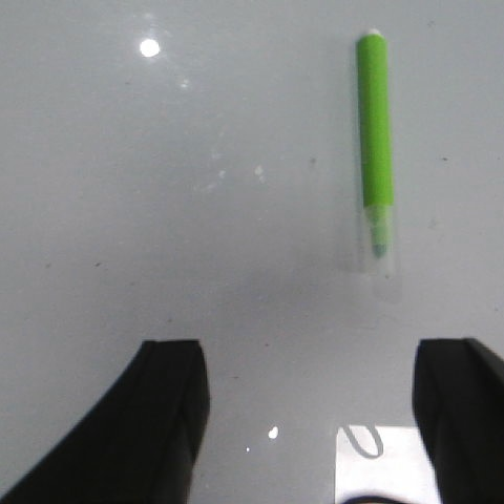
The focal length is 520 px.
Question: Guess how far the pen is from the lens.
A. 8 inches
B. 11 inches
C. 5 inches
Answer: B

Question: Need the pen's length.
A. 5 inches
B. 9 inches
Answer: A

